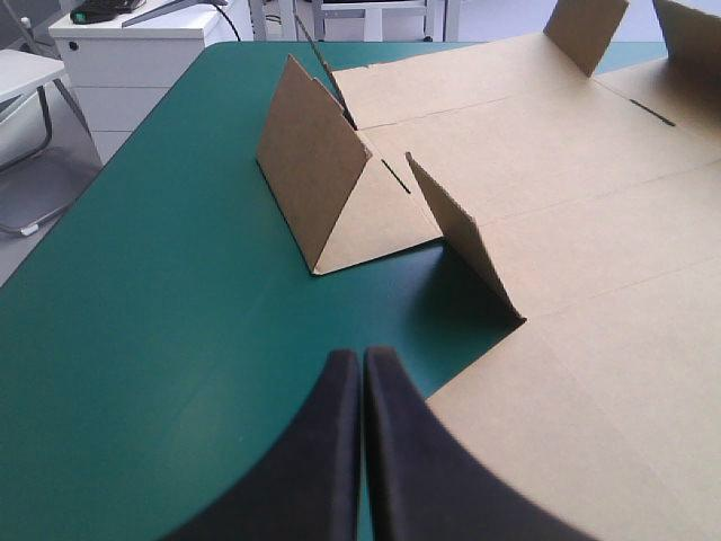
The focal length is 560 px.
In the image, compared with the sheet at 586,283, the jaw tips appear lower.
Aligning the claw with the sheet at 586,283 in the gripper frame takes 0.158 metres to the right and 0.090 metres down.
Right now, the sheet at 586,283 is 0.306 metres from the gripper tips.
